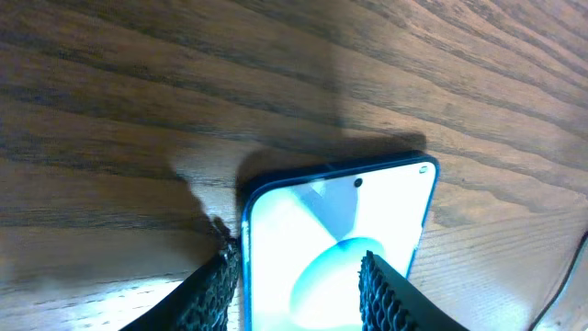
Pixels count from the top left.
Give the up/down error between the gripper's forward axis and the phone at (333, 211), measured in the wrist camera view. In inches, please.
Up 0.7 inches.
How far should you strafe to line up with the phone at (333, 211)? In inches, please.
Right 0.5 inches.
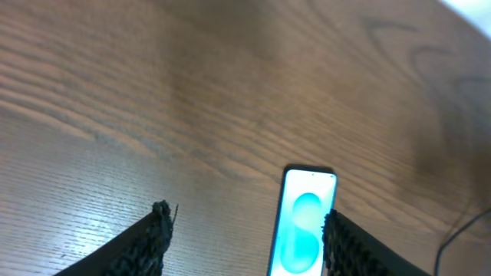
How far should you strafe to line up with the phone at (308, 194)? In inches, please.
Right 2.9 inches.
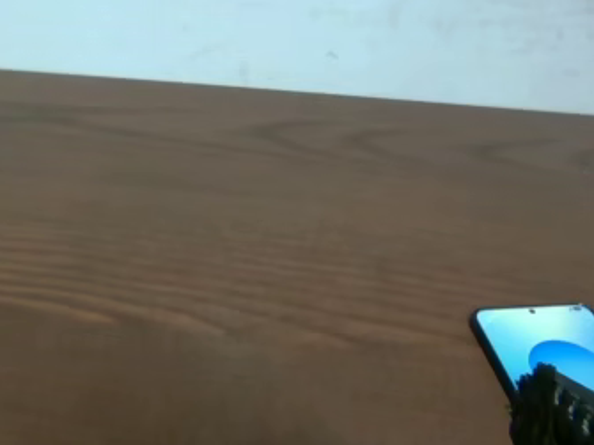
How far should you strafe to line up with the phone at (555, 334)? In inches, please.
Right 6.8 inches.
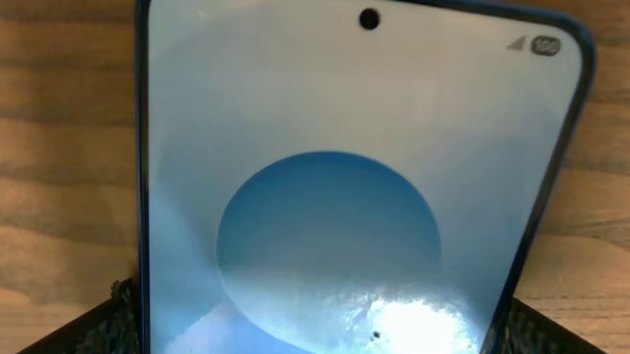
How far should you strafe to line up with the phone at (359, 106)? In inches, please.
Right 0.3 inches.
